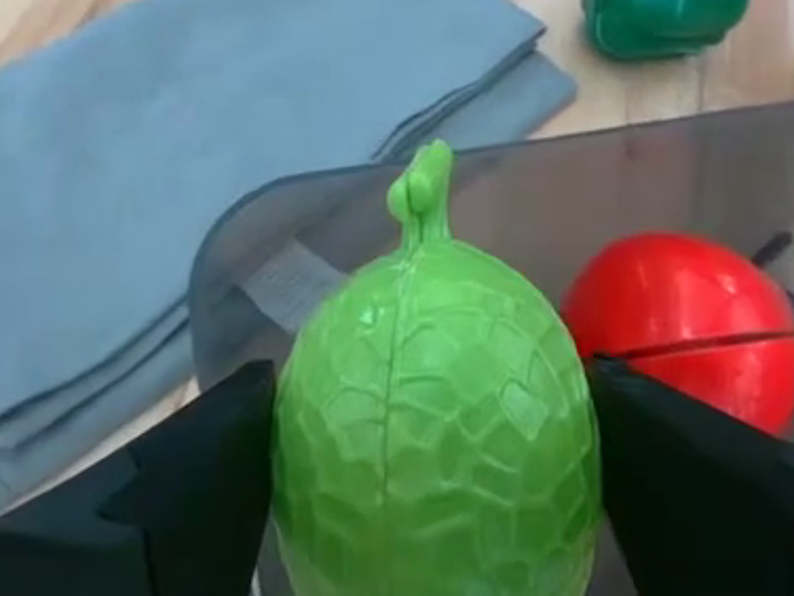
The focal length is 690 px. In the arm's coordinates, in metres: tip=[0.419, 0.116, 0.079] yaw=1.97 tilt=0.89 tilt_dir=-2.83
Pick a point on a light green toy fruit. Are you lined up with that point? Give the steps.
Light green toy fruit: at (438, 457)
Spot straight below the gripper: (426, 390)
Offset right in the image ≈ -0.005 m
Offset up in the image ≈ -0.019 m
Image right, in the arm's axes = (cos(yaw), sin(yaw)) = (cos(1.97), sin(1.97)) = (-0.389, 0.921)
Image up, in the arm's axes = (-sin(yaw), cos(yaw)) = (-0.921, -0.389)
Move = offset right × image right + offset up × image up = -0.005 × (-0.389, 0.921) + (-0.019) × (-0.921, -0.389) = (0.019, 0.003) m
New position = tip + move = (0.419, 0.116) + (0.019, 0.003) = (0.438, 0.119) m
Length of the move = √(0.019² + 0.003²) = 0.019 m
Lined up (within 0.02 m)? 0.019 < 0.02, so yes
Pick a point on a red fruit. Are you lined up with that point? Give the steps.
Red fruit: at (674, 307)
Spot straight below the gripper: (426, 390)
Offset right in the image ≈ 0.063 m
Offset up in the image ≈ 0.032 m
Image right, in the arm's axes = (cos(yaw), sin(yaw)) = (cos(1.97), sin(1.97)) = (-0.389, 0.921)
Image up, in the arm's axes = (-sin(yaw), cos(yaw)) = (-0.921, -0.389)
Move = offset right × image right + offset up × image up = 0.063 × (-0.389, 0.921) + 0.032 × (-0.921, -0.389) = (-0.054, 0.046) m
New position = tip + move = (0.419, 0.116) + (-0.054, 0.046) = (0.365, 0.162) m
Length of the move = √((-0.054)² + 0.046²) = 0.071 m
Lined up (within 0.02 m)? 0.071 ≥ 0.02, so no
